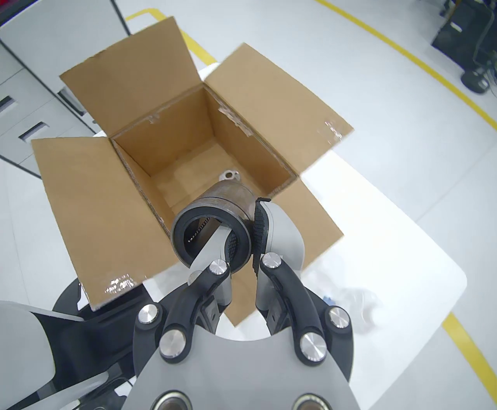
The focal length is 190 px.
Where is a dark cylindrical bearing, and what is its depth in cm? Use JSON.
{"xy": [228, 202], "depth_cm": 11.9}
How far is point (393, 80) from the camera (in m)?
1.390
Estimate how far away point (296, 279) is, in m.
0.081
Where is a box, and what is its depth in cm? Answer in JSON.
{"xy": [116, 192], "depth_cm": 30.3}
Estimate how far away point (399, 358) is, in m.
0.356
